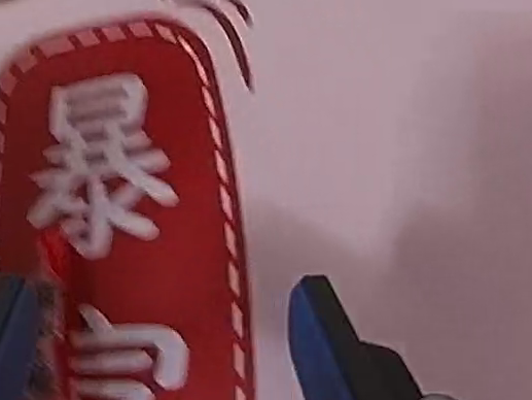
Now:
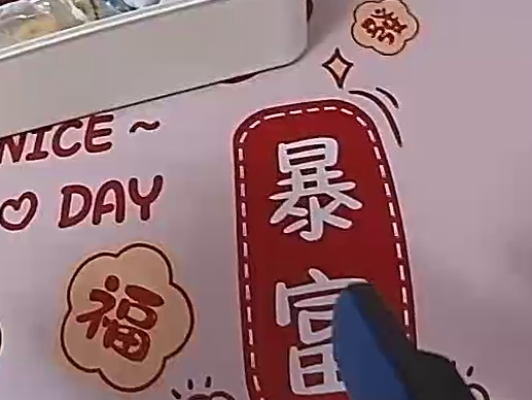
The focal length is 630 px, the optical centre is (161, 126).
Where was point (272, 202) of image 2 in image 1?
[35, 189]
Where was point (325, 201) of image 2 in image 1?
[117, 188]
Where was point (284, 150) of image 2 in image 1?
[62, 100]
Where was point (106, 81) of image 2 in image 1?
out of view
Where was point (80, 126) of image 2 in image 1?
out of view
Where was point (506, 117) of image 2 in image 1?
[436, 33]
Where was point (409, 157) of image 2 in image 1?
[262, 106]
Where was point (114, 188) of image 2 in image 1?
out of view
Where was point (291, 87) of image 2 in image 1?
out of view
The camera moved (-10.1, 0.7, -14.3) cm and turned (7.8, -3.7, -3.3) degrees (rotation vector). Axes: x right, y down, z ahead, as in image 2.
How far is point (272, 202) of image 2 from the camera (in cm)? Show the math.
Same point in image 1: (35, 189)
Lens distortion: small
Corrected for the turn = (35, 189) rotated by (-7.8, 3.7, 3.3) degrees = (69, 270)
Parallax in x = 69 - 272 = -203 px
Pixels from centre = 69 - 161 = -92 px
Depth = (focal length * move right - pixels from centre * move ahead) / parallax = (630 * (-10.1) - (-92) * (-14.3)) / (-203) = (-6363 - 1315.6) / (-203) = -7678.6 / (-203) = 37.8 cm
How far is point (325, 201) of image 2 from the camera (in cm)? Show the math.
Same point in image 1: (117, 188)
Lens distortion: small
Corrected for the turn = (117, 188) rotated by (-7.8, 3.7, 3.3) degrees = (151, 274)
Parallax in x = 151 - 325 = -174 px
Pixels from centre = 151 - 161 = -10 px
Depth = (focal length * move right - pixels from centre * move ahead) / parallax = (630 * (-10.1) - (-10) * (-14.3)) / (-174) = (-6363 - 143) / (-174) = -6506 / (-174) = 37.4 cm
